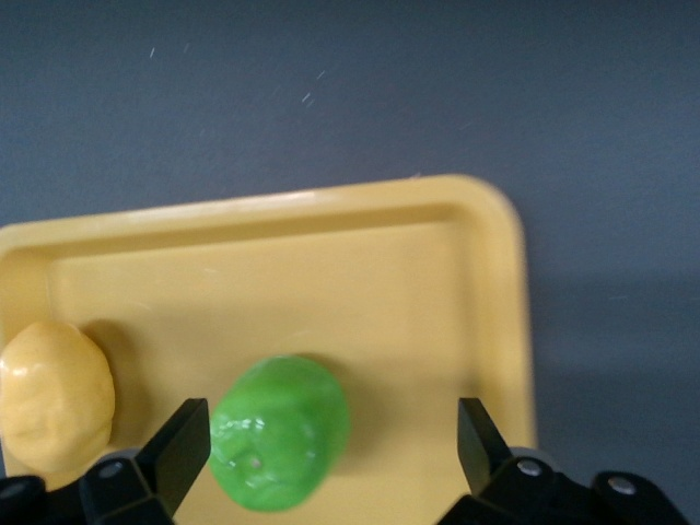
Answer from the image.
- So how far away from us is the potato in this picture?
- Around 236 millimetres.
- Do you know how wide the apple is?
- Around 65 millimetres, I'd say.
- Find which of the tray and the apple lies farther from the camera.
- The tray lies farther out.
